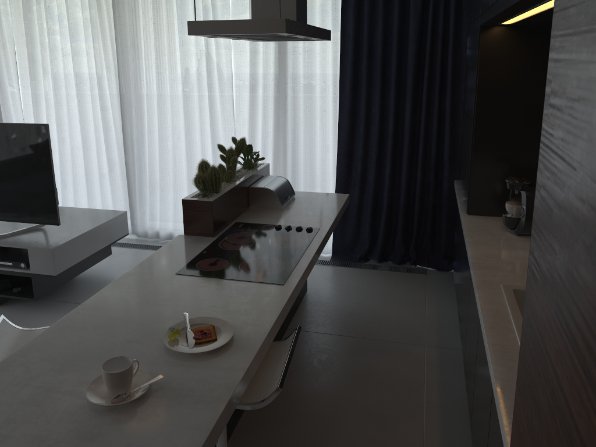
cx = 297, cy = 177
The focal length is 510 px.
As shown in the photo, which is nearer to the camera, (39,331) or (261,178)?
(39,331)

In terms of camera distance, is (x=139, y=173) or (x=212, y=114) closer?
(x=212, y=114)

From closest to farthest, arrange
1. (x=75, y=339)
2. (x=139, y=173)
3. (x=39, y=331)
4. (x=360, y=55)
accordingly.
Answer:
1. (x=75, y=339)
2. (x=39, y=331)
3. (x=360, y=55)
4. (x=139, y=173)

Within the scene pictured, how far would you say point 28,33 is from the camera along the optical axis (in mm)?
4740

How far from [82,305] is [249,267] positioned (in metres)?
0.72

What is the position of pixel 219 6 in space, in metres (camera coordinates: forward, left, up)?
(4.30, 0.66, 1.43)

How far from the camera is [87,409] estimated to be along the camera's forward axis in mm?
1418

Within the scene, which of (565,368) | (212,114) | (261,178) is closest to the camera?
(565,368)

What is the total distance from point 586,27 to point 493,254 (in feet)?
7.40

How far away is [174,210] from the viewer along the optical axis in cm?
481

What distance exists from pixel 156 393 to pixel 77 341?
45cm

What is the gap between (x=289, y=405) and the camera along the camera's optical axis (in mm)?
2577

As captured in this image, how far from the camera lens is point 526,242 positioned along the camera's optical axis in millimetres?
2652

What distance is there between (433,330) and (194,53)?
296 centimetres

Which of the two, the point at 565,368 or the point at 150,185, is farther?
the point at 150,185

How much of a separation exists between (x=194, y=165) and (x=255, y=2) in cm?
221

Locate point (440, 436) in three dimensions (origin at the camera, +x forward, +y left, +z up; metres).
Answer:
(2.36, -0.65, -1.19)

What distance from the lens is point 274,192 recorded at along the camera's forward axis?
3.24 metres

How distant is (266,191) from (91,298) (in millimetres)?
1391

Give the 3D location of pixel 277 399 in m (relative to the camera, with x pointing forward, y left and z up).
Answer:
(2.63, 0.10, -1.13)

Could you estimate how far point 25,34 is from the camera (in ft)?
15.6

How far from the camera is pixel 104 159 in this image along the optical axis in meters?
4.93

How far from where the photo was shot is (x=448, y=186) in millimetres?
4078
